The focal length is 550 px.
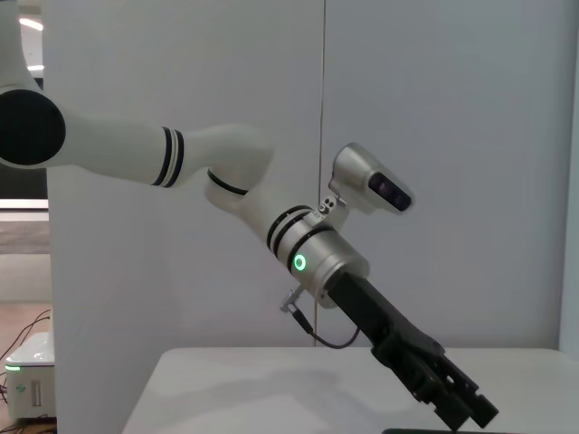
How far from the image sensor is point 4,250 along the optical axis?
11.796 feet

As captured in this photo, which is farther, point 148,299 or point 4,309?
point 4,309

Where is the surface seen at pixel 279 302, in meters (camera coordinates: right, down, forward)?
(-0.024, 0.124, 0.808)

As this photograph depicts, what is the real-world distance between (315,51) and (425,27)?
0.16 metres

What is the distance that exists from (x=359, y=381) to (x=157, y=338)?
29.9 centimetres

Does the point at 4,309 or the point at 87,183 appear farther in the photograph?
the point at 4,309

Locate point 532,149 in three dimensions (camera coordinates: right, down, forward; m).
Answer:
(0.346, -0.101, 0.808)

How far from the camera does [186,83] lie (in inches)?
29.55

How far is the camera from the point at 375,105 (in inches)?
30.67

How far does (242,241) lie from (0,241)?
3.40 m

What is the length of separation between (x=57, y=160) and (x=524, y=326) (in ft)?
2.32

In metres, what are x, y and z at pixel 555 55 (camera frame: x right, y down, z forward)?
(0.373, -0.234, 0.792)

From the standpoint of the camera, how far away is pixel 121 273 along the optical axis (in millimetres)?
780

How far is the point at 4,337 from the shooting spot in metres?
2.51

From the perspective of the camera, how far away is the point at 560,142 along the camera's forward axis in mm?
810

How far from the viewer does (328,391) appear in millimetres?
673

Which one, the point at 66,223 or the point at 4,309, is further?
the point at 4,309

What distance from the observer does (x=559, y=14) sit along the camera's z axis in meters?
0.78

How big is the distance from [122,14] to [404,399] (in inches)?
24.02

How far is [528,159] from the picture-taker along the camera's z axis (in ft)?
2.66

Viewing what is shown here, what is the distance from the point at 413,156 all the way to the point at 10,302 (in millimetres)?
2891
